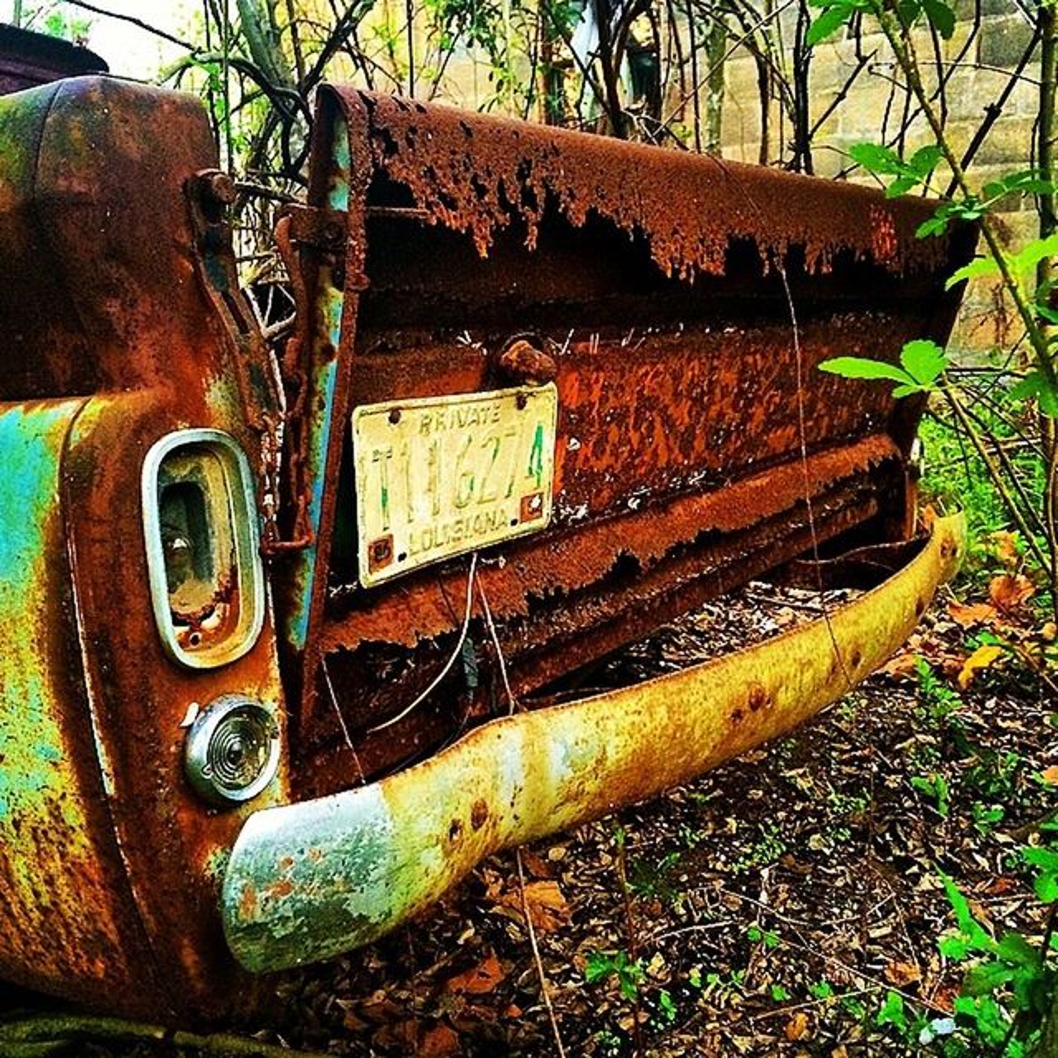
What's your best estimate of how long the chrome tail light housing seen at x=202, y=548 is, in centimetres? Spell it out.
=> nineteen centimetres
I need the actual distance from the license plate seen at x=450, y=475 to the chrome tail light housing seen at x=202, y=548, not the on-screen one. (in centimetres) Spell it out.
=> thirty centimetres
How far should the jaws open to grab the chrome tail light housing seen at x=202, y=548, in centimetres? Spell it out.
=> nine centimetres
Between the small plant stem seen at x=994, y=473 and the green leaf seen at x=865, y=369, what's the distance, in centimetres? Spell it out.
=> thirty-two centimetres
